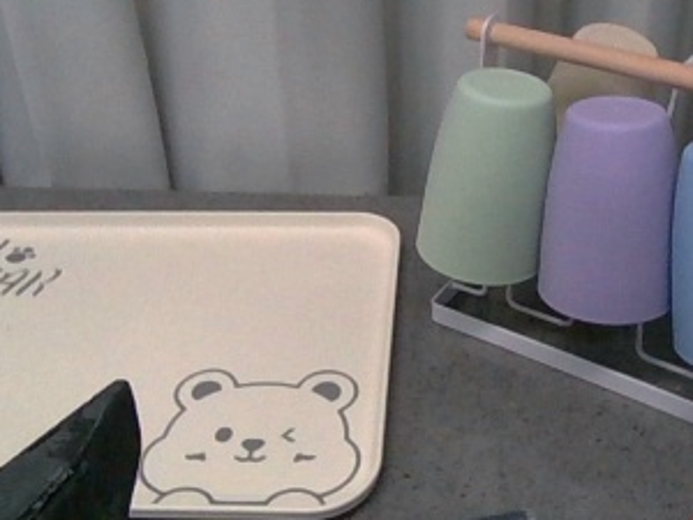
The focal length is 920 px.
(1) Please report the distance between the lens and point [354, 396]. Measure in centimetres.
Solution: Around 52.9 centimetres
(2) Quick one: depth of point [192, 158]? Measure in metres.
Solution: Around 0.734 metres
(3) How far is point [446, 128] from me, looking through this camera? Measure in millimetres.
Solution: Around 505 millimetres
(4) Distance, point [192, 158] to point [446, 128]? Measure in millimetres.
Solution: Around 289 millimetres
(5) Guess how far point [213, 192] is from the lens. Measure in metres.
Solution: Around 0.741 metres
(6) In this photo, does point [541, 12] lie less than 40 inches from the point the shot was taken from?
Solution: Yes
